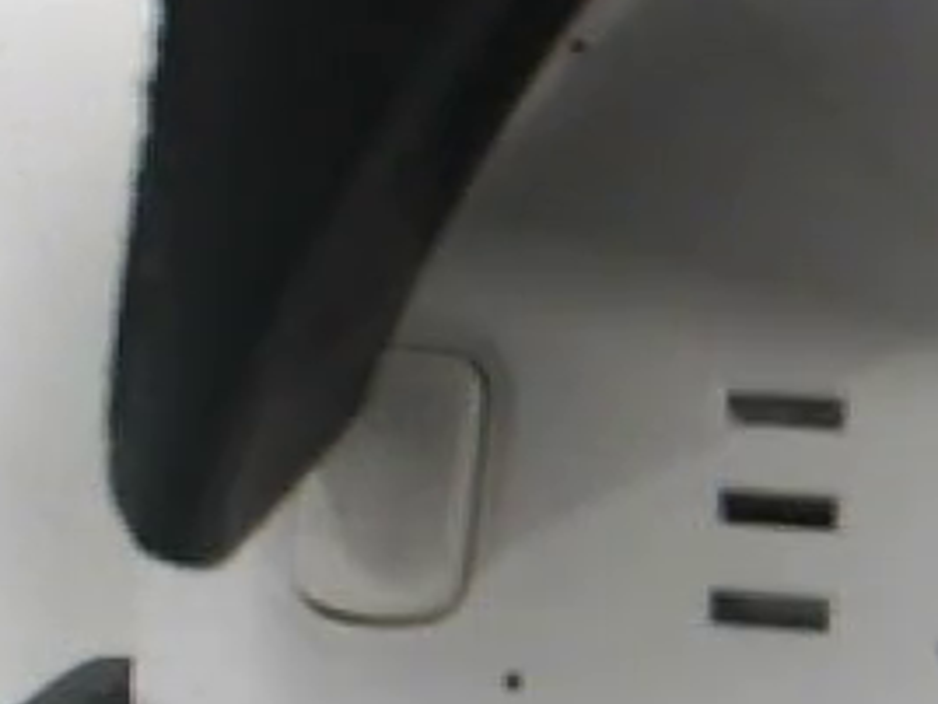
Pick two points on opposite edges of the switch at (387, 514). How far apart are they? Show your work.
True size ~ 1.7 cm
Edges: (378, 620), (402, 352)
Size in pixels = sqrt((402 - 378)**2 + (620 - 352)**2) = 269 px
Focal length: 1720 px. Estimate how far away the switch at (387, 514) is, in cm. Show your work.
Distance = focal length * true size / size in pixels = 1720 * 1.7 / 269 = 10.9 cm
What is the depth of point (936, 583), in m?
0.104
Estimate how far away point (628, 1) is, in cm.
11.5
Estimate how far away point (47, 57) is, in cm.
15.2
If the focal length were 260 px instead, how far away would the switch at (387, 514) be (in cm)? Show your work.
Distance = focal length * true size / size in pixels = 260 * 1.7 / 269 = 1.6 cm
